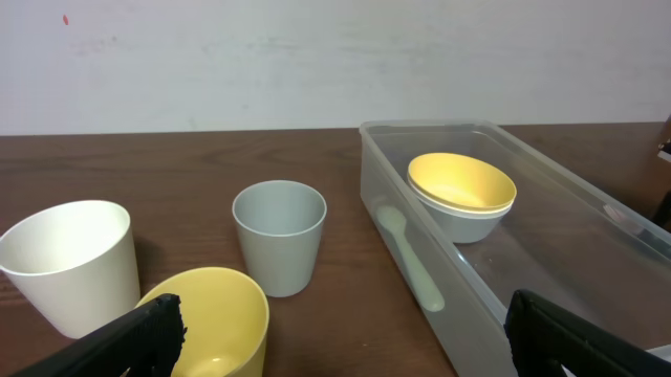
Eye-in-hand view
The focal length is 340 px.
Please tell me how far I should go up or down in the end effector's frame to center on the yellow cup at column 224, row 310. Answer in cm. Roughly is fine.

10 down

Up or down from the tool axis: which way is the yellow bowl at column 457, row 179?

down

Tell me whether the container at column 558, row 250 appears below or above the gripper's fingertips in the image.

above

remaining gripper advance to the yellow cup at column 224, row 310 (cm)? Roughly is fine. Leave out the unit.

10

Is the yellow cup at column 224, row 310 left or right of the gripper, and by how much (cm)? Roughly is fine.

8 left

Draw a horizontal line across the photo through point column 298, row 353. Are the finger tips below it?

no

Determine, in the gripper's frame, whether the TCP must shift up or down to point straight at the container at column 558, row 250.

down

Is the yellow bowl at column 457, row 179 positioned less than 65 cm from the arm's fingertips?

yes

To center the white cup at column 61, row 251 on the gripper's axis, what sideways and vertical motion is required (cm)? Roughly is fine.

22 left / 9 down

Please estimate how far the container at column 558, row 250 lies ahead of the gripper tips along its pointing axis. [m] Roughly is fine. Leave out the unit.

0.22

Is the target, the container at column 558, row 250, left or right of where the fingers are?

right

